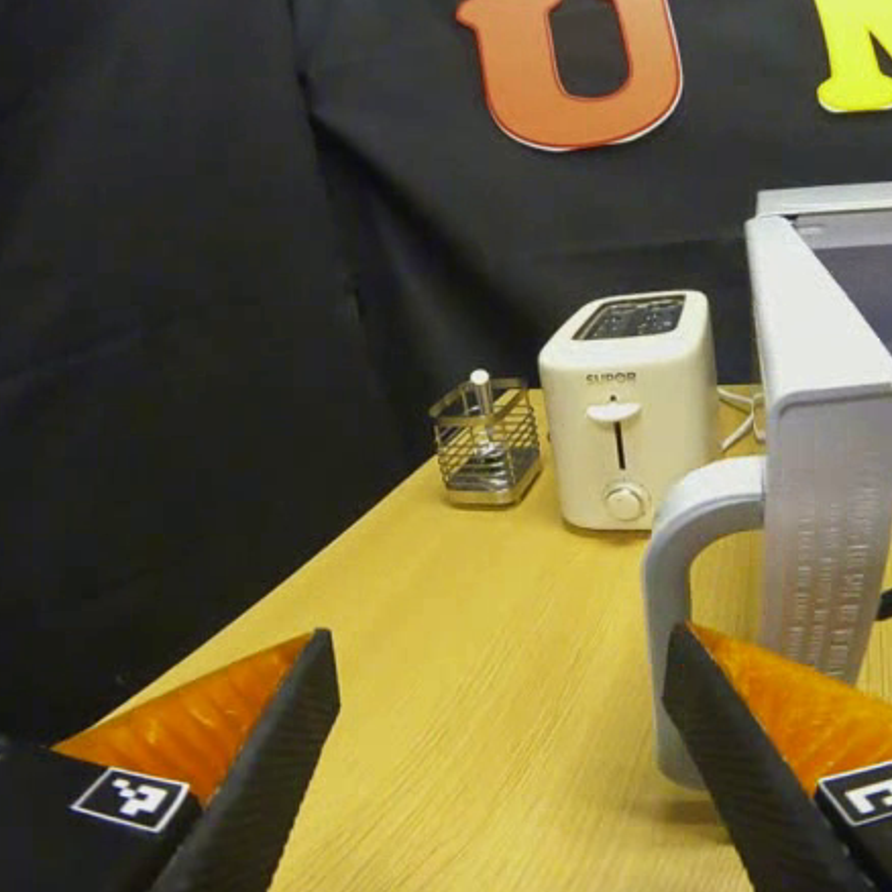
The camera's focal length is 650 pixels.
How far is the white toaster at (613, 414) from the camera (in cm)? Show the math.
Actual span ≈ 11.5 cm
Edges: (547, 423), (715, 401)
Span in pixels = √((715 − 547)² + (423 − 401)²) = 169 px
Depth = focal length × actual span / span in pixels = 650 × 11.5 / 169 = 44.2 cm
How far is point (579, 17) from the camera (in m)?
0.707
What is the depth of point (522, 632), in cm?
36.9
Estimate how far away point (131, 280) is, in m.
0.669
